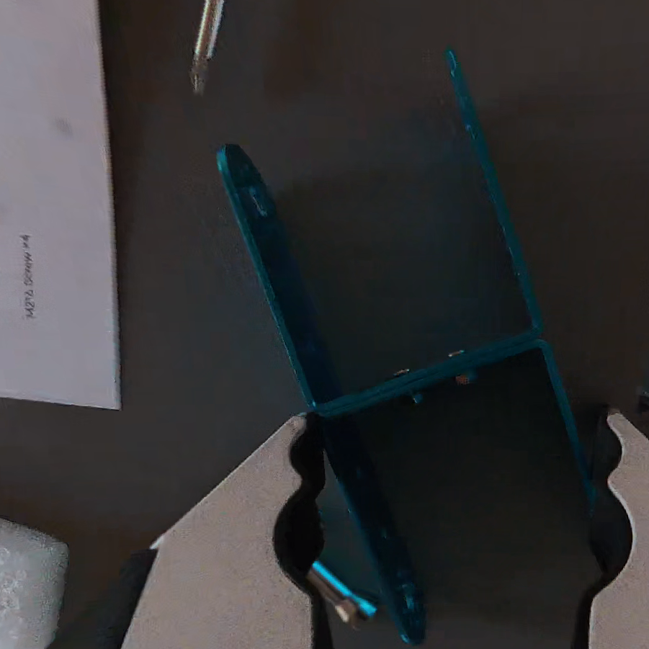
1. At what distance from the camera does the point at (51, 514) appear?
18.4 cm
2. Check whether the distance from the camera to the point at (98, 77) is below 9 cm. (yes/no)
No
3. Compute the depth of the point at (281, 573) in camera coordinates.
8.4 cm
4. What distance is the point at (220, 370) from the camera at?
17.1 cm
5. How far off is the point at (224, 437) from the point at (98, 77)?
9.3 cm
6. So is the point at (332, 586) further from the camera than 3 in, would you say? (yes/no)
Yes
